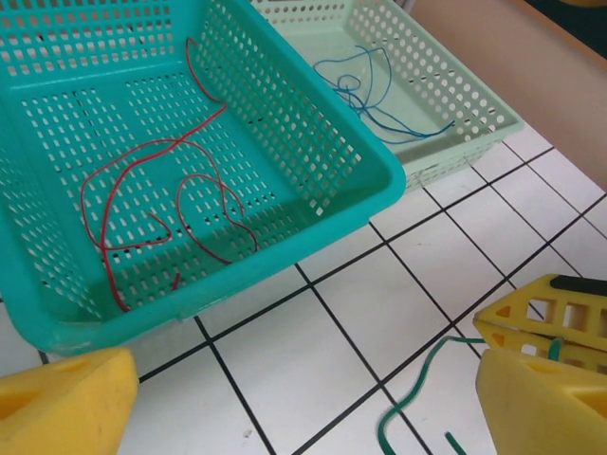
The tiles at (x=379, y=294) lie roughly 10.5 inches from the fingertips.
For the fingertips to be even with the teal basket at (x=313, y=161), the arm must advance 10.6 inches.
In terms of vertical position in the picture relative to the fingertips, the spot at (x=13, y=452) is further down.
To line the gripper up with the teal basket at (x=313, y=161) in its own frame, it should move 0.3 inches to the right and 1.0 inches down.
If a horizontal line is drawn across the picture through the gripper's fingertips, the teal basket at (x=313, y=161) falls above it.
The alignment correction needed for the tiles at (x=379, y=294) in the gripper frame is 2.8 inches to the right and 5.4 inches down.
